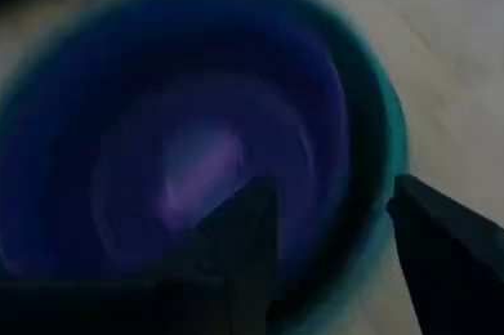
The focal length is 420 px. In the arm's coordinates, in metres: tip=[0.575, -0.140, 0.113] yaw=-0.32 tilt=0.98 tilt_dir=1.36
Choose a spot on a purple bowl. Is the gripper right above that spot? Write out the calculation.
Purple bowl: pixel (197, 160)
Spot straight below the gripper: (351, 291)
Gap right in the picture: about -0.063 m
Gap up in the picture: about 0.049 m
Picture right, in the arm's axes = (cos(yaw), sin(yaw)) = (cos(-0.32), sin(-0.32)) = (0.949, -0.315)
Picture up, in the arm's axes = (-sin(yaw), cos(yaw)) = (0.315, 0.949)
Move = gap right * picture right + gap up * picture up = -0.063 * (0.949, -0.315) + 0.049 * (0.315, 0.949) = (-0.044, 0.066) m
Goal = tip + move = (0.575, -0.140) + (-0.044, 0.066) = (0.531, -0.074) m
Length of the move = sqrt((-0.044)^2 + 0.066^2) = 0.079 m
Lined up (within 0.02 m)? 0.079 >= 0.02, so no
